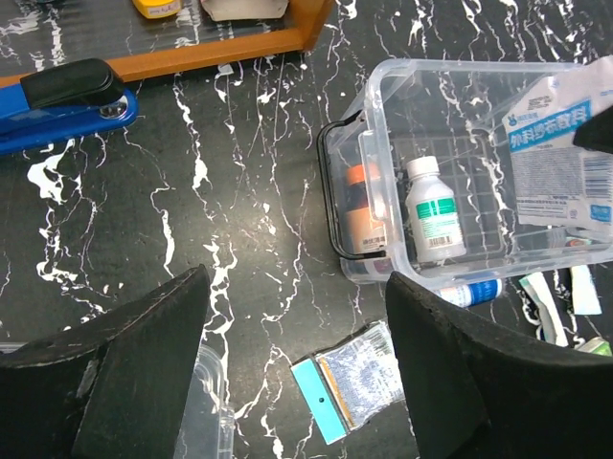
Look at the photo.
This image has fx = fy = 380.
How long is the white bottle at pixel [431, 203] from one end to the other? 9.8 centimetres
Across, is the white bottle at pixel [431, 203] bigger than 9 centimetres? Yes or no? no
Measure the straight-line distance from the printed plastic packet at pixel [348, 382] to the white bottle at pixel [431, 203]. 18.0 centimetres
